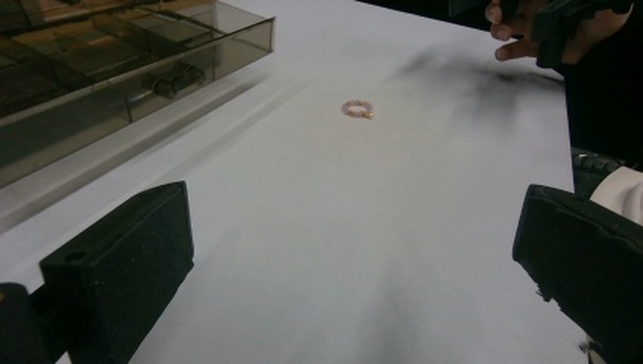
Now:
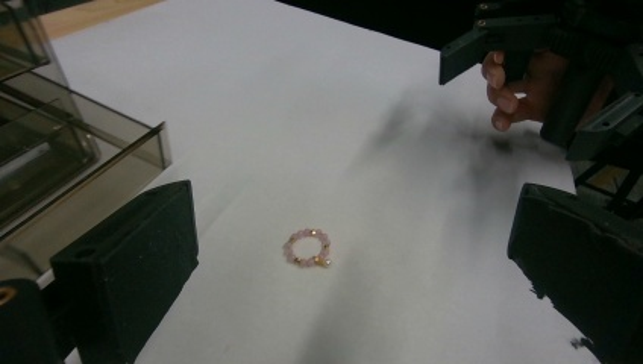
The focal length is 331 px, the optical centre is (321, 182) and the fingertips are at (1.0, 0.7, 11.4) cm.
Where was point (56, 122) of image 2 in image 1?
[201, 30]
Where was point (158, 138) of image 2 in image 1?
[271, 26]
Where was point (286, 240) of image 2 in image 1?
[343, 104]
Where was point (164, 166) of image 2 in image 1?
[270, 50]
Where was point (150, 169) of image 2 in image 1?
[257, 52]
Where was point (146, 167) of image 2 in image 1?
[254, 51]
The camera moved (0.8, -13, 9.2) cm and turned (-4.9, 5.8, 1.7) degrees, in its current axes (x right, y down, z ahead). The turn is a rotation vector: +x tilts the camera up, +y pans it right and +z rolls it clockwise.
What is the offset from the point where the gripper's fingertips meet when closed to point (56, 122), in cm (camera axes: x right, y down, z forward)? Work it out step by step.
Same point in image 1: (201, 30)
Lens distortion: small
Corrected for the turn = (201, 30) rotated by (4.9, -5.8, -1.7) degrees = (149, -9)
Disparity in y = -9 - 122 = -131 px
Pixels from centre = -9 - 182 = -191 px
Depth = (focal length * move down - pixels from centre * move ahead) / disparity = (331 * (-13) - (-191) * 9.2) / (-131) = (-4303 - (-1757.2)) / (-131) = -2545.8 / (-131) = 19.4 cm
Right of the camera ≈ -15.7 cm
Down from the camera ≈ -3.6 cm
Offset = (right, down, depth) - fingertips = (-15.7, -3.6, 19.4) - (1.0, 0.7, 11.4) = (-16.7, -4.3, 8.0) cm
Between the fingers? no
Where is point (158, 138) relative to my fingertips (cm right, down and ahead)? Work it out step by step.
Same point in image 1: (271, 26)
Lens distortion: small
Corrected for the turn = (271, 26) rotated by (4.9, -5.8, -1.7) degrees = (227, -12)
Disparity in y = -12 - 138 = -150 px
Pixels from centre = -12 - 182 = -194 px
Depth = (focal length * move down - pixels from centre * move ahead) / disparity = (331 * (-13) - (-194) * 9.2) / (-150) = (-4303 - (-1784.8)) / (-150) = -2518.2 / (-150) = 16.8 cm
Right of the camera = (x - centre x) * depth / focal length = (158 - 321) * 16.8 / 331 = -8.3 cm
Down from the camera = (y - centre y) * depth / focal length = (138 - 182) * 16.8 / 331 = -2.2 cm
Offset = (right, down, depth) - fingertips = (-8.3, -2.2, 16.8) - (1.0, 0.7, 11.4) = (-9.3, -2.9, 5.4) cm
Between the fingers? no
